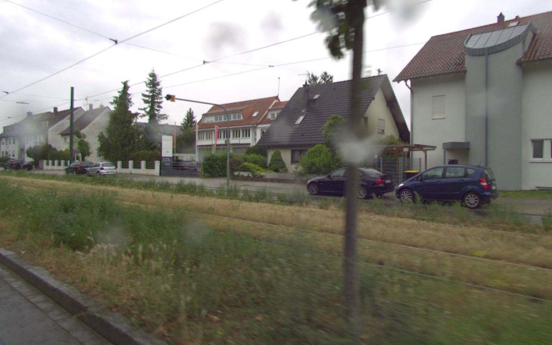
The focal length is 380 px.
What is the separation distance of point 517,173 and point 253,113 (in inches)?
2080

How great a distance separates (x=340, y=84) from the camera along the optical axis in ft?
117

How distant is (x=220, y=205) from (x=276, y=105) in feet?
183

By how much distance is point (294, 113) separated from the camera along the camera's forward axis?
3637cm

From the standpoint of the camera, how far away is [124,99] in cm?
4702

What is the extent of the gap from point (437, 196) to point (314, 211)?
549cm

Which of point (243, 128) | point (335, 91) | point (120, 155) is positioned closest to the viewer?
point (335, 91)

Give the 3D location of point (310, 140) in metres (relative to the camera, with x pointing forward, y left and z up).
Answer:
(31.20, -2.85, 2.58)

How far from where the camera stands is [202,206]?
12620 millimetres

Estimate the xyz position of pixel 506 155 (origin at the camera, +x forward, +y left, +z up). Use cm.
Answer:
(2000, -1246, 87)

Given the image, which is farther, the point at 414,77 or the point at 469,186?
the point at 414,77

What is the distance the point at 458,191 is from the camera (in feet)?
46.2

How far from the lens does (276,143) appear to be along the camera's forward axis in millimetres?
33808

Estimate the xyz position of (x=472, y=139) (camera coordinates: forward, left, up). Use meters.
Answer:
(21.25, -11.21, 1.80)

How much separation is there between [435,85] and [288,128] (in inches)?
557

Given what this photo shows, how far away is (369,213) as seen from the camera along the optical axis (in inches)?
452

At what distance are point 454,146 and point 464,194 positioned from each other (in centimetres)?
814

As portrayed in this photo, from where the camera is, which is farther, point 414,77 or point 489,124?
point 414,77

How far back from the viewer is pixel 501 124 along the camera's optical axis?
65.8 ft

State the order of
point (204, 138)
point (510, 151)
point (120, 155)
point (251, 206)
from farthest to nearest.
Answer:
1. point (204, 138)
2. point (120, 155)
3. point (510, 151)
4. point (251, 206)

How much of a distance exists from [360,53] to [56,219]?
7.76 metres

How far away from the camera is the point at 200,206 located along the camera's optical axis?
12.9m

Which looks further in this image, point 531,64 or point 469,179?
point 531,64
